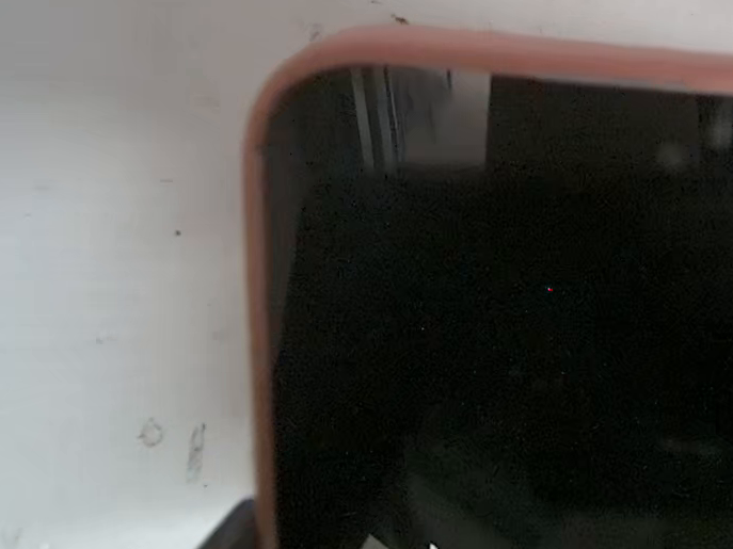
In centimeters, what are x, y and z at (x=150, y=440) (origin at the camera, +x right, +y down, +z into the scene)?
(-4.4, 3.2, 19.0)

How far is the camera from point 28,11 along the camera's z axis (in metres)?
0.169

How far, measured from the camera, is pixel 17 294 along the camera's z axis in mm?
177

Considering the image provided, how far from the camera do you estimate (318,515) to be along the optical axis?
92 millimetres

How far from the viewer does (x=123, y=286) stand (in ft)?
0.601

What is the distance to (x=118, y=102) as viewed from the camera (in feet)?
0.581

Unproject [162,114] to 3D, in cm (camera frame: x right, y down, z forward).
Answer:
(-4.5, -3.6, 18.0)

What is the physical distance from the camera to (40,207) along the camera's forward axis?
17.6 centimetres

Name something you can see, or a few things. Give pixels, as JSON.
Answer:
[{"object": "salmon-pink silicone phone case", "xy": [591, 53]}, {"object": "glossy black glass-fronted phone", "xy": [591, 360]}]

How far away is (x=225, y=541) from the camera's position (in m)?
0.097

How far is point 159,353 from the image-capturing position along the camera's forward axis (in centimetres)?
18.8
